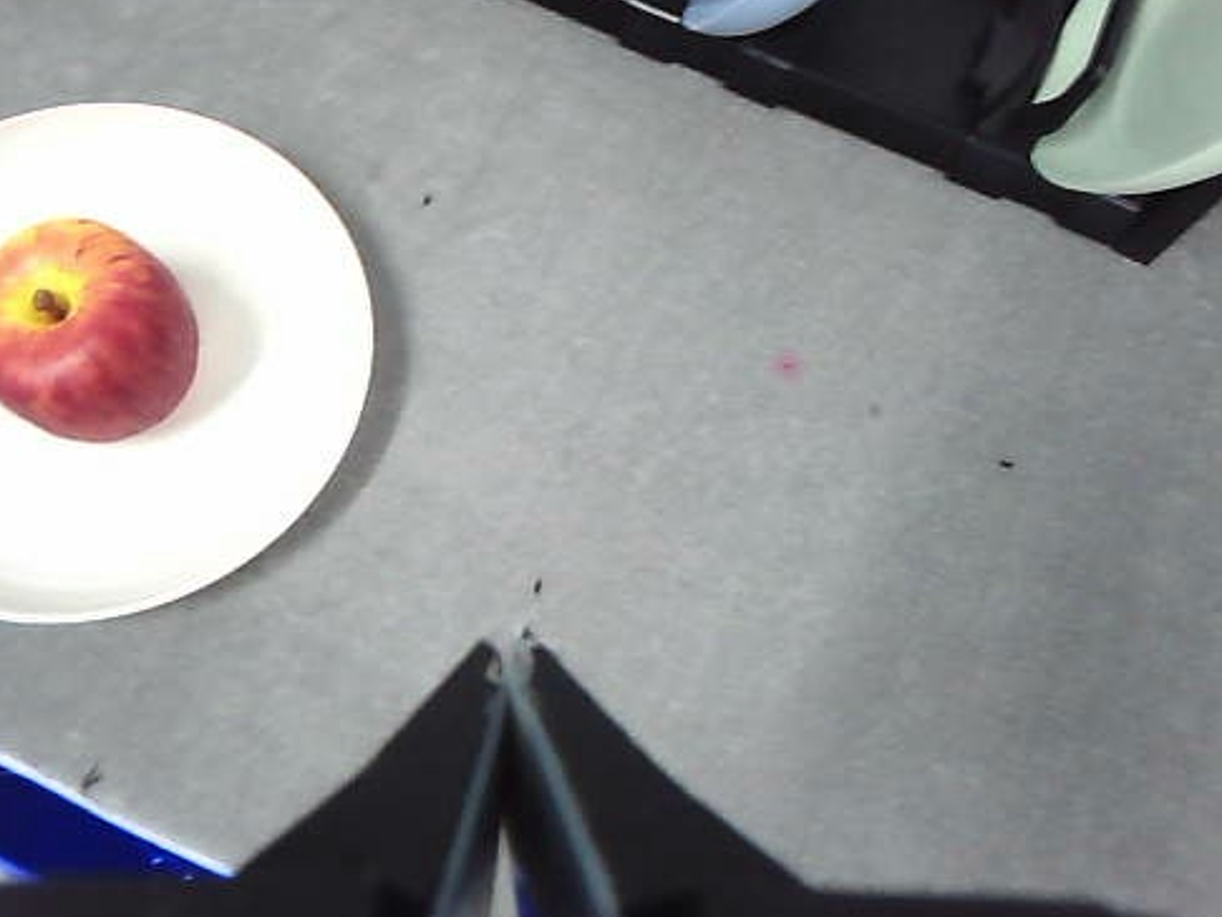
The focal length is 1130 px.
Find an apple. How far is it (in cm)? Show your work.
Position in the image: (79, 318)
Endpoints: (26, 417), (140, 245)
Size in the image = √((140 - 26)² + (417 - 245)²) = 206 px
Real size ≈ 6.6 cm
Distance from the camera = focal length · real size / size in the image = 1130 · 6.6 / 206 = 36.2 cm
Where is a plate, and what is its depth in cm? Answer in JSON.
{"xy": [1, 520], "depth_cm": 39.3}
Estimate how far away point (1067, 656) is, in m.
0.41
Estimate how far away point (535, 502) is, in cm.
41.8
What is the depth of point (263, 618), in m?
0.40
